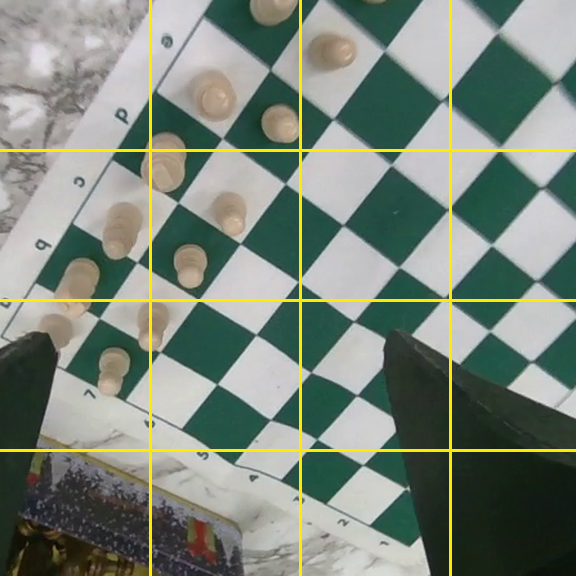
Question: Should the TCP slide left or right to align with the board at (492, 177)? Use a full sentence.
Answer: Relative to the gripper, the board at (492, 177) is on the right.

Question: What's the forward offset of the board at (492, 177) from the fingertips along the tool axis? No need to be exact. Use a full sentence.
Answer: The remaining forward travel before the fingers are even with the board at (492, 177) is 5 inches.

